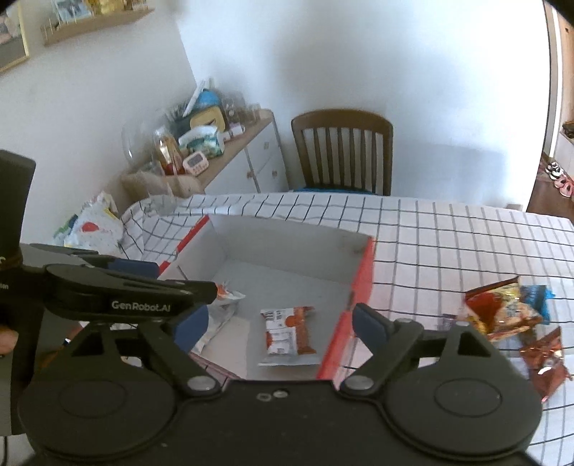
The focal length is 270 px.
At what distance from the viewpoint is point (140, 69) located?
755 millimetres

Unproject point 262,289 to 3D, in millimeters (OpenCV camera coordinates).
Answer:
(-30, 72, 422)

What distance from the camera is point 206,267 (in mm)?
445

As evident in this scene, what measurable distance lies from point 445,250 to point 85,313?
1.538 ft

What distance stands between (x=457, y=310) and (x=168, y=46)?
51.88 inches

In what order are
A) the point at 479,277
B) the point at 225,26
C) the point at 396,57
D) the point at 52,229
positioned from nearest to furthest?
1. the point at 479,277
2. the point at 52,229
3. the point at 396,57
4. the point at 225,26

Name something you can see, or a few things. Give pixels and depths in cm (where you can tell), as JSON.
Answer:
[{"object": "box", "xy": [362, 283], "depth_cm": 29.2}, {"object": "glossy foil snacks", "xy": [509, 312]}]

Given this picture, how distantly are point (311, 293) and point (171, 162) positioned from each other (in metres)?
0.58

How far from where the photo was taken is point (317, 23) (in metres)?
0.74

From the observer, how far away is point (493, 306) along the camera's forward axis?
0.806ft

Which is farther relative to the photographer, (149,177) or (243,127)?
(243,127)

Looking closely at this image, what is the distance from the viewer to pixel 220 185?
776 millimetres

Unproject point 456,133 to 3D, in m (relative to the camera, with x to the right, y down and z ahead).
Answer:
(0.709, -0.453, 0.850)

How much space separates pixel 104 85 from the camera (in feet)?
2.10

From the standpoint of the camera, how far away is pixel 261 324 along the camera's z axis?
37.5 cm

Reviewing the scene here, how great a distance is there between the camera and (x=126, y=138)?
0.69 meters

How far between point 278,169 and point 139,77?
720 mm

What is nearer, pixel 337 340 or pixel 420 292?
pixel 337 340
